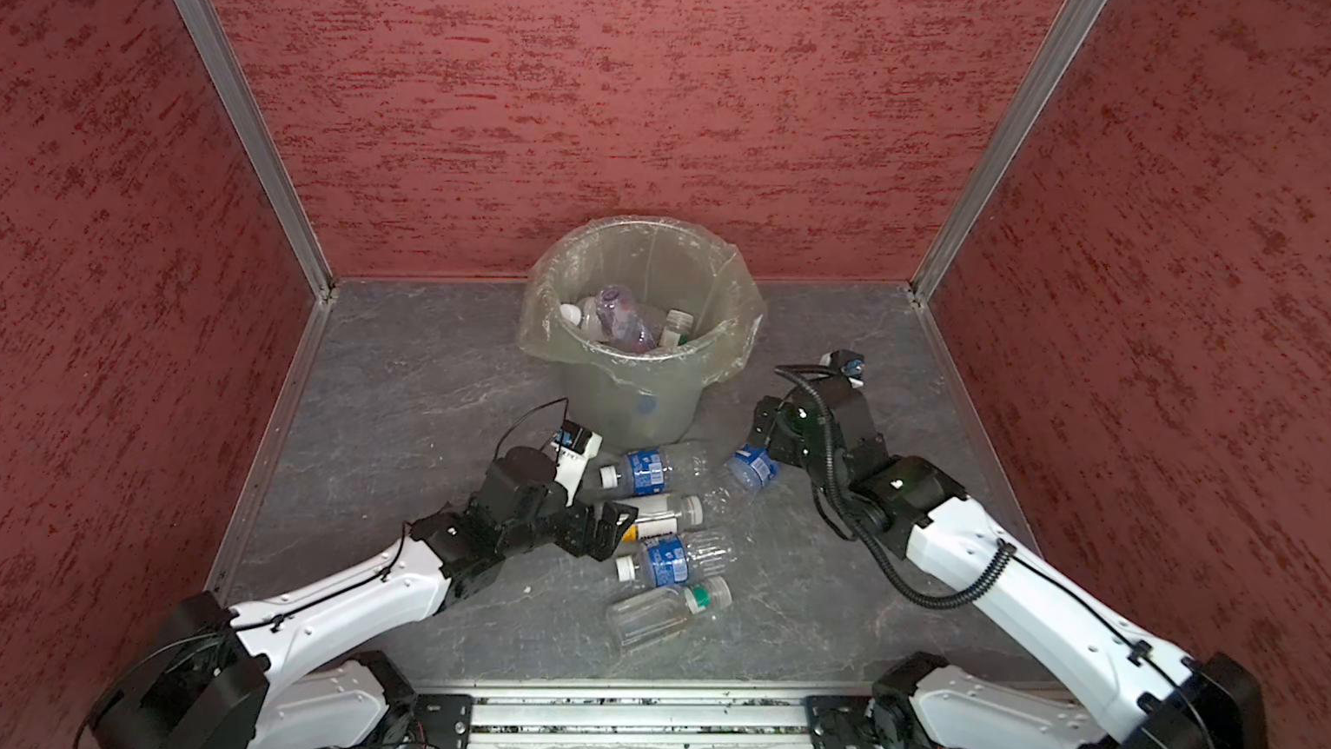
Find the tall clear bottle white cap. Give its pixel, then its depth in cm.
(619, 319), 91.3 cm
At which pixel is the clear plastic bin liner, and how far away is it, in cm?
(639, 294), 101.6 cm
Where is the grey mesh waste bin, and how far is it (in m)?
(646, 313), 1.000 m
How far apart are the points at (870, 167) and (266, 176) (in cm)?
102.1
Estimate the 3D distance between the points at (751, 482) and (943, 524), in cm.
40.3
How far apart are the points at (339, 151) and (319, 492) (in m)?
0.56
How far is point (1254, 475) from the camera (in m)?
0.64
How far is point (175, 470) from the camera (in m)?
0.85
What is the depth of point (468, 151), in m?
1.04
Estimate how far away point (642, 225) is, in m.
0.93
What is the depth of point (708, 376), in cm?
81.5
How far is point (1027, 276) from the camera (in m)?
0.99
